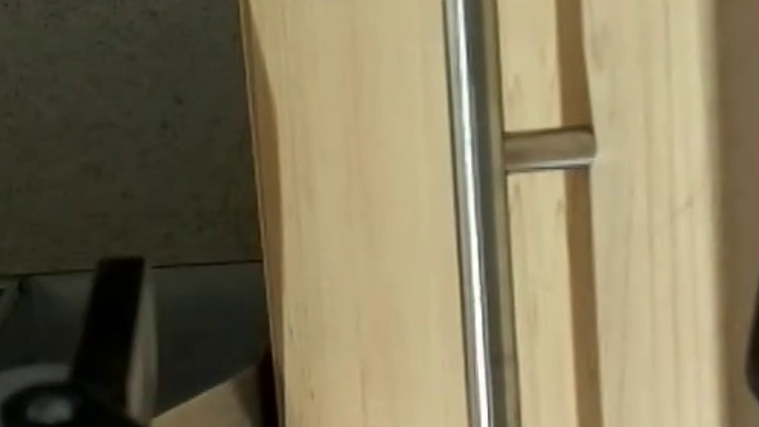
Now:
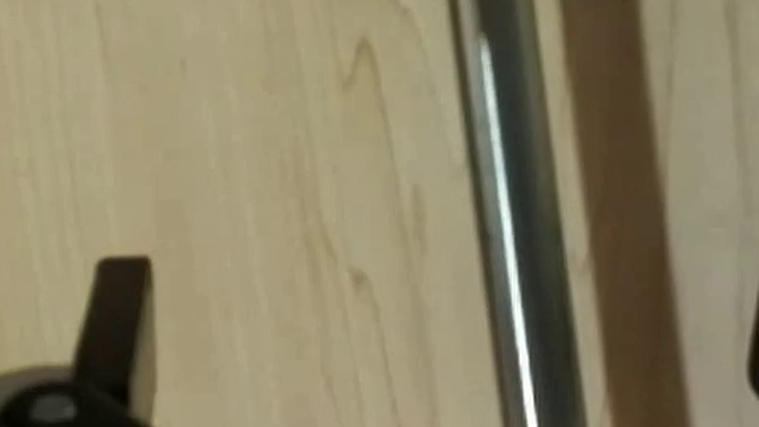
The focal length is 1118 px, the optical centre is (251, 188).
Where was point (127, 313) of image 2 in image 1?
on the gripper
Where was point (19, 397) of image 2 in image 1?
on the gripper
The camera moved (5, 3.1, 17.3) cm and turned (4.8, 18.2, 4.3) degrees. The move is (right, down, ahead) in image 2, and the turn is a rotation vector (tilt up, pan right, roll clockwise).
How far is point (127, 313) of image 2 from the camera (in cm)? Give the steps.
Same point in image 1: it moves with the camera, so can't triangulate
Depth by eye ≈ 13.7 cm
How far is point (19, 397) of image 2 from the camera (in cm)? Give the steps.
Same point in image 1: it moves with the camera, so can't triangulate
Depth by eye ≈ 11.6 cm
